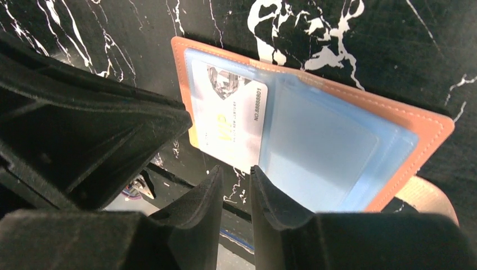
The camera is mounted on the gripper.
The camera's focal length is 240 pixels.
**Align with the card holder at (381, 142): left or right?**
Right.

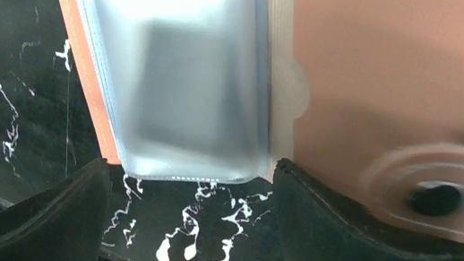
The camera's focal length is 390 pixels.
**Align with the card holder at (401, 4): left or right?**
Right.

